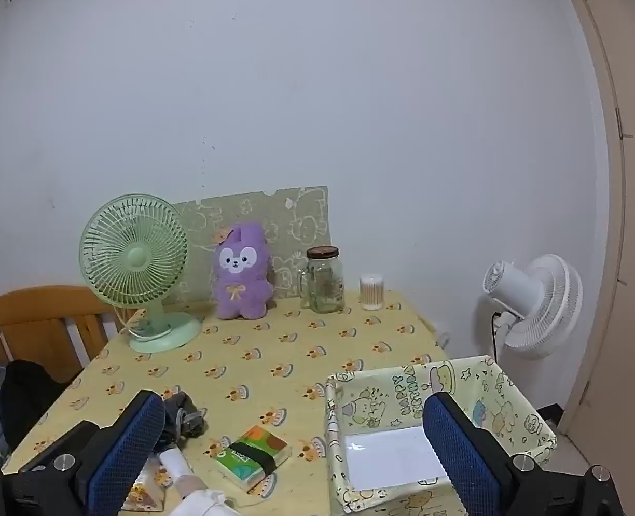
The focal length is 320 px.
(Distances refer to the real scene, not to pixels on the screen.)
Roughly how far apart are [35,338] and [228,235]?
0.817 m

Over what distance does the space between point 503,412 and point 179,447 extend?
391 millimetres

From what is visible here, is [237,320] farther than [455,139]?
No

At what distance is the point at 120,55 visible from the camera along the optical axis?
0.633 metres

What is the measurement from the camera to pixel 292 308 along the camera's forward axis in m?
0.760

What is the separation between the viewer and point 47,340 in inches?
30.14

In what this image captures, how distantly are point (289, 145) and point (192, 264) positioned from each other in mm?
393

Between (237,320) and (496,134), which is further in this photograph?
(496,134)

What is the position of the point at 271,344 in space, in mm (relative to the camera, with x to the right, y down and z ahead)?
(-89, 165, 596)

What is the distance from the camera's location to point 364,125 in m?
0.752

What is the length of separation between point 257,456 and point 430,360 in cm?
33.3

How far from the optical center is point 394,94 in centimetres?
73.5

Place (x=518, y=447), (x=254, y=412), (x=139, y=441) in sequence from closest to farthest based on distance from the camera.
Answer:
(x=139, y=441) < (x=518, y=447) < (x=254, y=412)

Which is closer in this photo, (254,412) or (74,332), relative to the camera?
(254,412)

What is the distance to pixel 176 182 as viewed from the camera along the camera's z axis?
2.442 feet

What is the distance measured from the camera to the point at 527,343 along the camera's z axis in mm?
657

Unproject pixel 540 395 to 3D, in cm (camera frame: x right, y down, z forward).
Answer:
(96.0, 52.9, 101.0)

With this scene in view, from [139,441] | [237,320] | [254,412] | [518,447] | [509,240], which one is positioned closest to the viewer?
[139,441]

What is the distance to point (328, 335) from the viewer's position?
2.030ft

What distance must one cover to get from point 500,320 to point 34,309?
1416 mm

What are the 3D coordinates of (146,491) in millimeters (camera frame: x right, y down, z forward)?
(-166, 223, 215)

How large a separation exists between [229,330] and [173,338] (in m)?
0.126

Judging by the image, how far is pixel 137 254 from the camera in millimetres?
497
